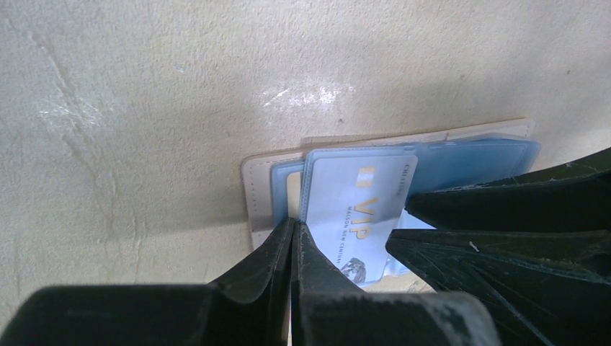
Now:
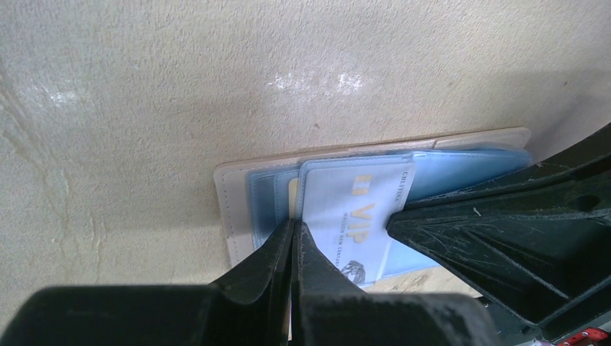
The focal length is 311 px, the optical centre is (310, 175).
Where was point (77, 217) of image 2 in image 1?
[121, 217]
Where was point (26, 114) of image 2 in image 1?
[83, 118]
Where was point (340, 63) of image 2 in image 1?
[362, 60]
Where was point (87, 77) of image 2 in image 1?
[138, 81]
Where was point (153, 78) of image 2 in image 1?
[196, 80]
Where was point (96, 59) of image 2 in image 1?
[147, 64]
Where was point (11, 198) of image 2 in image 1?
[64, 199]
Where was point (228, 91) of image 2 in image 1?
[262, 90]
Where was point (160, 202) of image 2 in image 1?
[197, 199]
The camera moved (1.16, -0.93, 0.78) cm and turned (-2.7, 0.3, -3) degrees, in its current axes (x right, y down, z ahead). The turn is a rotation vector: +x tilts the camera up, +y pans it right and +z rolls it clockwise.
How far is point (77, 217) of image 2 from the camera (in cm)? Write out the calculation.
Same point in image 1: (121, 217)
Lens distortion: small
Corrected for the turn = (121, 217) rotated by (2.7, -0.3, 3) degrees = (118, 192)
Parallax in x = 118 − 77 = 41 px
Pixels from centre = 118 − 310 = -192 px
Depth = (focal length × move right − pixels from centre × move ahead) / parallax = (311 × 1.16 − (-192) × 0.78) / 41 = (360.76 − (-149.76)) / 41 = 510.52 / 41 = 12.5 cm
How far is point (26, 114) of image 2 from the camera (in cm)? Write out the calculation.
Same point in image 1: (83, 118)
Lens distortion: small
Corrected for the turn = (83, 118) rotated by (2.7, -0.3, 3) degrees = (82, 90)
Parallax in x = 82 − 26 = 56 px
Pixels from centre = 82 − 310 = -228 px
Depth = (focal length × move right − pixels from centre × move ahead) / parallax = (311 × 1.16 − (-228) × 0.78) / 56 = (360.76 − (-177.84)) / 56 = 538.6 / 56 = 9.6 cm
